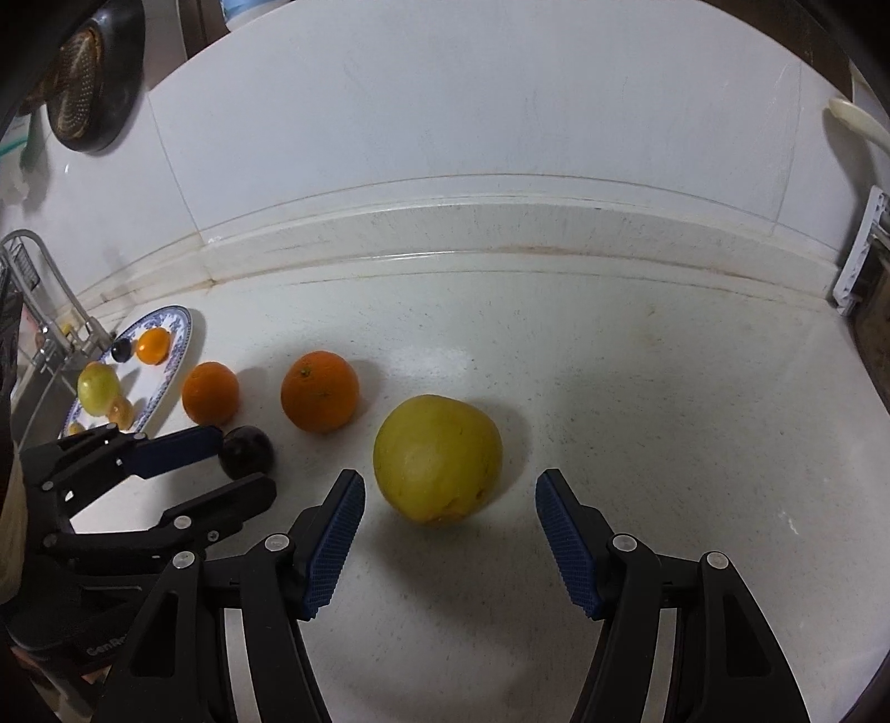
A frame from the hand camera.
Q: Could you tell me the width of the yellow-green fruit located at (437, 447)? A rough figure will do.
A: 0.04 m.
Q: Which is closer to where the photo was taken from, the yellow-green fruit located at (437, 447) or the small dark fruit located at (245, 452)?
A: The yellow-green fruit.
Q: The blue-patterned white plate is how far from the camera? A rough figure will do.
A: 0.26 m.
